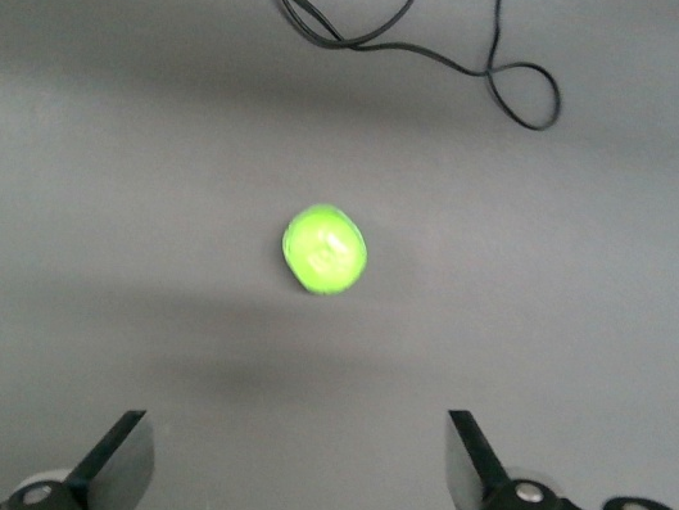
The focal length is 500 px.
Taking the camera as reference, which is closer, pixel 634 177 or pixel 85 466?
pixel 85 466

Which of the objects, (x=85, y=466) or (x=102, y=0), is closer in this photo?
(x=85, y=466)

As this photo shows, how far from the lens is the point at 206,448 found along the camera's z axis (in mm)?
474

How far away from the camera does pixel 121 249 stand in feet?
1.485

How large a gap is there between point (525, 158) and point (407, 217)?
12.0 cm

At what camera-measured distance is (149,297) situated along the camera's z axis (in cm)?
45.8

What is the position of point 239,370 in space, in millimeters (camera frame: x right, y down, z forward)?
(-95, 109, 467)

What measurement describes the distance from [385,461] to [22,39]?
20.31 inches

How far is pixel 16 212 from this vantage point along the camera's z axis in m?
0.446

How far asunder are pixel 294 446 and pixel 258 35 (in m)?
0.383

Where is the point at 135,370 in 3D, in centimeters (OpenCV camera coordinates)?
(-19.4, 11.0, 46.4)

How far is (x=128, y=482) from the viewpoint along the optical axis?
130mm

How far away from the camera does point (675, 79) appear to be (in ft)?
1.488

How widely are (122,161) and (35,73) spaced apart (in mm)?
110

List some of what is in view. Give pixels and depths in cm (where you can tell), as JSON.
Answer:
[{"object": "loose black cable", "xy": [394, 22]}, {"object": "apple", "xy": [324, 251], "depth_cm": 38.5}]

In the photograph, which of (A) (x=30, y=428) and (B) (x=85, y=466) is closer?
(B) (x=85, y=466)

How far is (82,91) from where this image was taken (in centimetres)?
43.8

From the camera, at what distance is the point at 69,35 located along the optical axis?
0.433m
